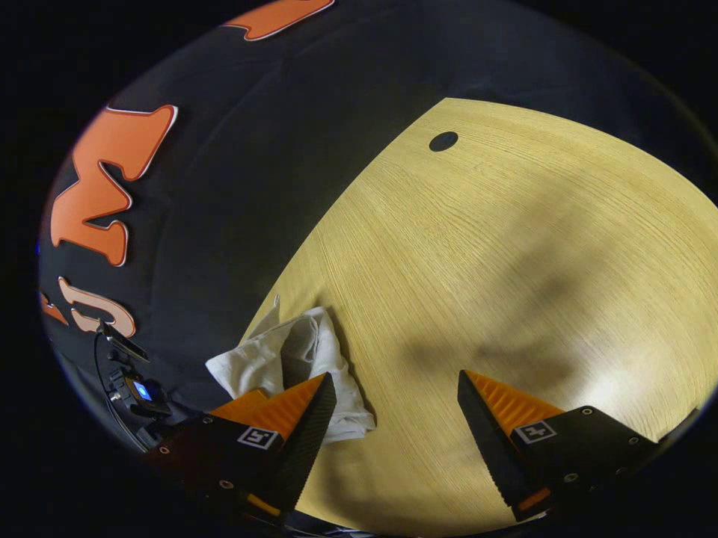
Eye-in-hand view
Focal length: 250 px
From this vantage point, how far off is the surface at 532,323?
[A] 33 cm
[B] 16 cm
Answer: [B]
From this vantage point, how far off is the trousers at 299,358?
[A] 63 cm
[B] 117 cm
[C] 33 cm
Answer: [C]
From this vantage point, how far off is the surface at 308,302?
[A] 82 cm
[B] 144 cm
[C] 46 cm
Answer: [C]
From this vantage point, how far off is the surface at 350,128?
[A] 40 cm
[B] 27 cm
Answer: [A]
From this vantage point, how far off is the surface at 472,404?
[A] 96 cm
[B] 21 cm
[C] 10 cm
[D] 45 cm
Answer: [C]
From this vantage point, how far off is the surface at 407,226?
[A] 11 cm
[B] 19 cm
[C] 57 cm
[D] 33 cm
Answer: [D]
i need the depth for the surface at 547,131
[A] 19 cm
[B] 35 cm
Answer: [A]
